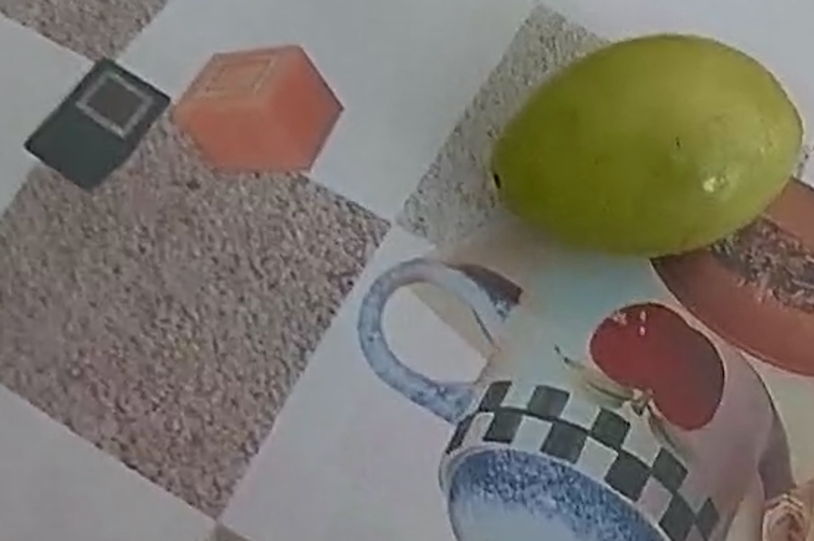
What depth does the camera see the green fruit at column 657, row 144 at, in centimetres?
It's roughly 14 centimetres from the lens.

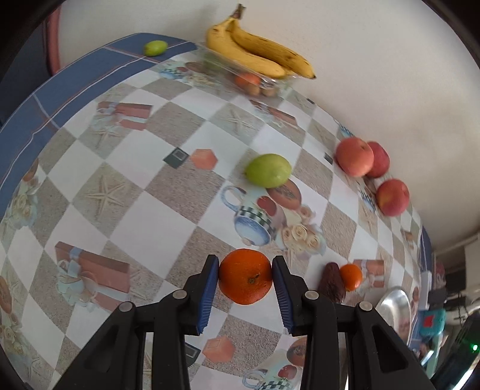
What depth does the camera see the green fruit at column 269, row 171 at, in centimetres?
It's roughly 19 centimetres from the lens.

